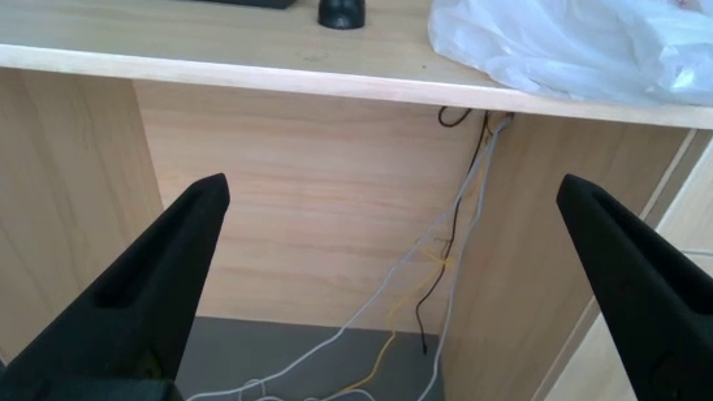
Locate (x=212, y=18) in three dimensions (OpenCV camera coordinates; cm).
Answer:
(-14.8, -18.6, 44.2)

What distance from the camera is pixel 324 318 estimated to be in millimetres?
1140

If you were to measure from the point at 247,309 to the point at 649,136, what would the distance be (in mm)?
997

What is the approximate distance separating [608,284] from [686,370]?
0.097 ft

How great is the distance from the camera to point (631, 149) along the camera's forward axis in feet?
1.383

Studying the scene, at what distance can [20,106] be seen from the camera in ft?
1.841

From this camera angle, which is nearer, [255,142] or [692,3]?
[692,3]

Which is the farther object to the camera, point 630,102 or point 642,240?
point 630,102

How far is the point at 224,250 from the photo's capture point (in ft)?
3.342

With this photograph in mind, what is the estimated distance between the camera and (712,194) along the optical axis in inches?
15.16

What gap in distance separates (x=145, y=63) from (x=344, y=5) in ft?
0.646

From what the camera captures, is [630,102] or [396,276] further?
[396,276]

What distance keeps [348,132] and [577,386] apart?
0.549 meters

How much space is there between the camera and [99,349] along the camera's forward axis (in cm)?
7.0

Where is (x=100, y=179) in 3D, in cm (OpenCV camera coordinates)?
(-43.8, -3.6, 73.6)

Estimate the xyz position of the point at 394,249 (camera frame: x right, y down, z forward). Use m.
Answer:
(0.087, 0.113, 0.979)

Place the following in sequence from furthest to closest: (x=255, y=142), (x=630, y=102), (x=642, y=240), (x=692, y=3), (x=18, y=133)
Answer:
(x=255, y=142) → (x=18, y=133) → (x=692, y=3) → (x=630, y=102) → (x=642, y=240)

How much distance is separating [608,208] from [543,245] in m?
0.514

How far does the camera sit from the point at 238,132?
83.1 centimetres

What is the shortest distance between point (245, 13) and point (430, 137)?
441 mm

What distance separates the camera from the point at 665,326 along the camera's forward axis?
0.083 meters

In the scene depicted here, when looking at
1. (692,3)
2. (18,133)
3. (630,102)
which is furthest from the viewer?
(18,133)

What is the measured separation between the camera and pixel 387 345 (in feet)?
3.576
